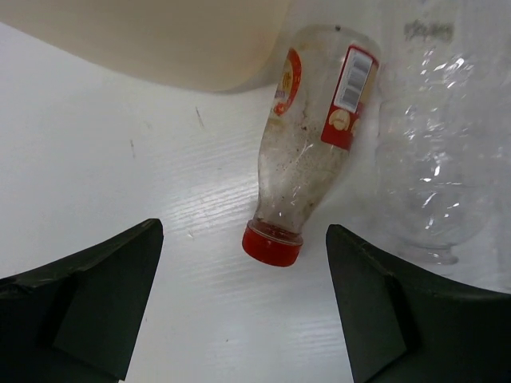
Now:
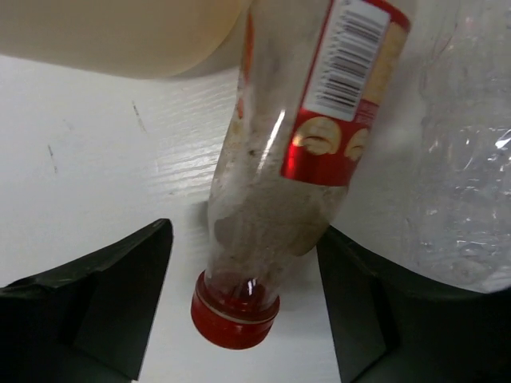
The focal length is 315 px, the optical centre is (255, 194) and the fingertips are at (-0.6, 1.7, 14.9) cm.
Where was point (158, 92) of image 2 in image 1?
[213, 102]
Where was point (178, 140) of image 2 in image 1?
[226, 133]
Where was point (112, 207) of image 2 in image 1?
[174, 182]
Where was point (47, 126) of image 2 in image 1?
[131, 126]
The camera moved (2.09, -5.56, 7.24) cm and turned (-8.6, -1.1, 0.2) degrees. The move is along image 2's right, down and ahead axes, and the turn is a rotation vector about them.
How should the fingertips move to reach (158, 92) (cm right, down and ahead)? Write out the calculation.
Same point in image 1: (213, 102)
Lens distortion: small
Without the rotation = (213, 102) rotated by (8.6, 1.1, -0.2) degrees = (216, 48)
Shift in x = 216 - 158 = 58 px
Pixels from centre = 216 - 255 = -39 px
Depth = (focal length · move right - pixels from centre · move ahead) / shift = (315 · 2.09 - (-39) · 7.24) / 58 = (658.35 - (-282.36)) / 58 = 940.71 / 58 = 16.2 cm
Right of the camera = (x - centre x) · depth / focal length = (158 - 255) · 16.2 / 315 = -5.0 cm
Down from the camera = (y - centre y) · depth / focal length = (92 - 194) · 16.2 / 315 = -5.2 cm
Offset = (right, down, depth) - fingertips = (-5.0, -5.2, 16.2) - (-0.6, 1.7, 14.9) = (-4.4, -6.9, 1.3) cm
If I closed now, would that point be between the fingertips? no
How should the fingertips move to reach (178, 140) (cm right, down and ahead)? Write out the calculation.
Same point in image 1: (226, 133)
Lens distortion: small
Without the rotation = (226, 133) rotated by (8.6, 1.1, -0.2) degrees = (231, 82)
Shift in y = 82 - 140 = -58 px
Pixels from centre = 82 - 194 = -112 px
Depth = (focal length · move down - pixels from centre · move ahead) / shift = (315 · (-5.56) - (-112) · 7.24) / (-58) = (-1751.4 - (-810.88)) / (-58) = -940.52 / (-58) = 16.2 cm
Right of the camera = (x - centre x) · depth / focal length = (178 - 255) · 16.2 / 315 = -4.0 cm
Down from the camera = (y - centre y) · depth / focal length = (140 - 194) · 16.2 / 315 = -2.8 cm
Offset = (right, down, depth) - fingertips = (-4.0, -2.8, 16.2) - (-0.6, 1.7, 14.9) = (-3.4, -4.5, 1.3) cm
If I closed now, would that point be between the fingertips? no
